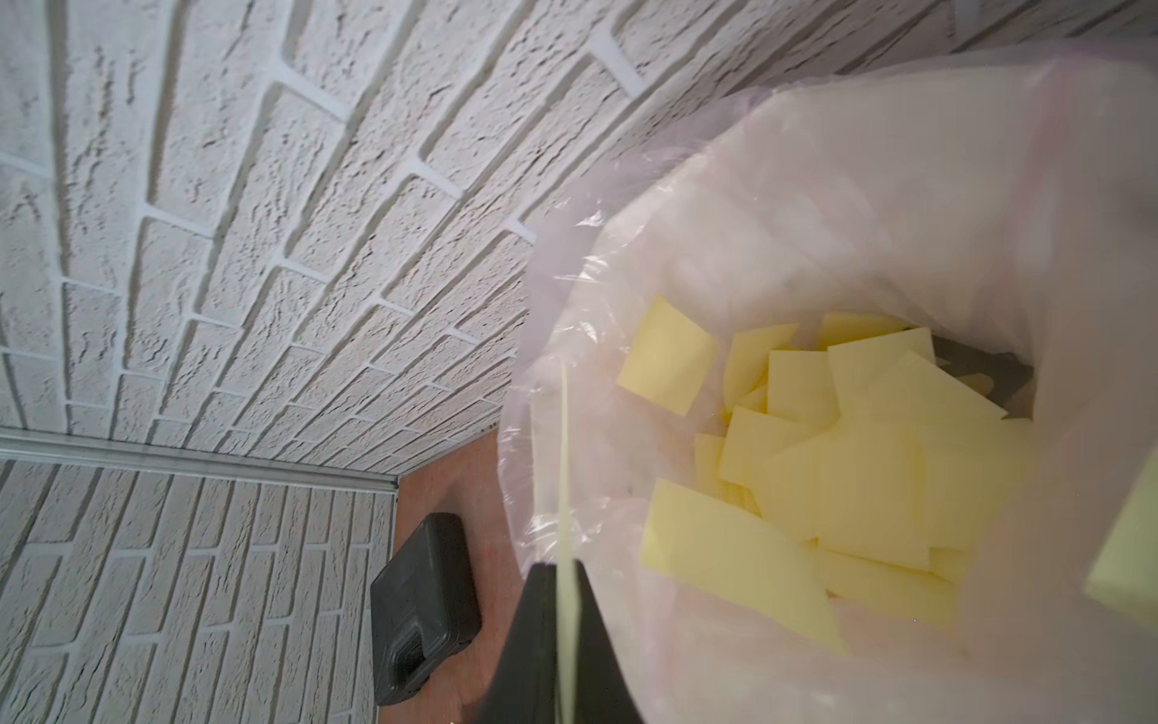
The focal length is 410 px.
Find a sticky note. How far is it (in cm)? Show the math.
Location: (669, 363)
Edge pixels: (648, 399), (689, 319)
Size in pixels = sqrt((689 - 648)^2 + (399 - 319)^2) = 90 px
True size: about 4.9 cm
Distance from the camera = focal length * true size / size in pixels = 410 * 4.9 / 90 = 22.3 cm
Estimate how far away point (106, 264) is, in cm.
35.5
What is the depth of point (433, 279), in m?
0.410
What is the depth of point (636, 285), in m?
0.220
